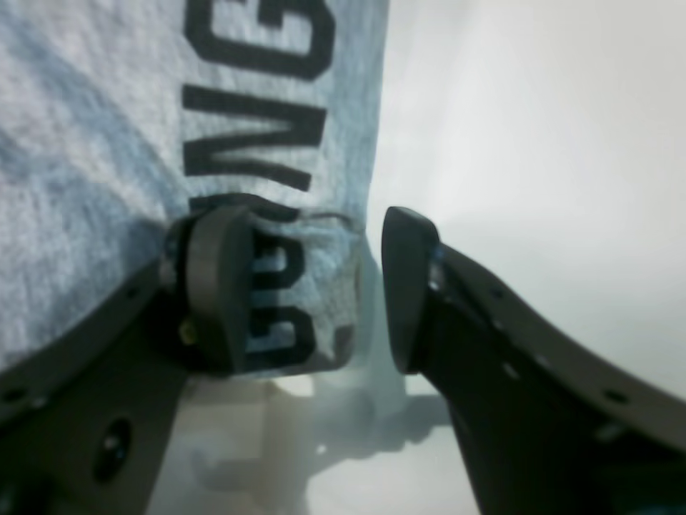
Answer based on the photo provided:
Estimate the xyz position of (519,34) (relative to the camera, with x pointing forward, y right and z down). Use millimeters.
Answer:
(113, 51, -64)

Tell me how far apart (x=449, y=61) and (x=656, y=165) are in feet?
0.25

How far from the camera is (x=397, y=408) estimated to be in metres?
0.14

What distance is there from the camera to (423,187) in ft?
0.40

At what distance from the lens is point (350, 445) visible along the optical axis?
0.462 ft

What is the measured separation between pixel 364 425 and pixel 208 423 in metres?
0.05

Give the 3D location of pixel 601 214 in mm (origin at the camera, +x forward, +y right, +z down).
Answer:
(128, 84, -14)

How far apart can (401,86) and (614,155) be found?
0.235 ft

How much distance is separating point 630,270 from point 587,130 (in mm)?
50

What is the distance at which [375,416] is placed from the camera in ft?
0.46

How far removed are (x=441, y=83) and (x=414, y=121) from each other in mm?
13

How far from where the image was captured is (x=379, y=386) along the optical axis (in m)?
0.14

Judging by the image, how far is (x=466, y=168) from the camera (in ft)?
0.40

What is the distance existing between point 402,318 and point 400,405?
0.06m

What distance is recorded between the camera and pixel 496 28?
4.45 inches

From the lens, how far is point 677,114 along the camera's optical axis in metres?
0.12

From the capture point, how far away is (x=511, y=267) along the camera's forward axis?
129mm

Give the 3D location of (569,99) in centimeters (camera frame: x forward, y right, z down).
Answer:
(11.9, 6.9, -4.8)
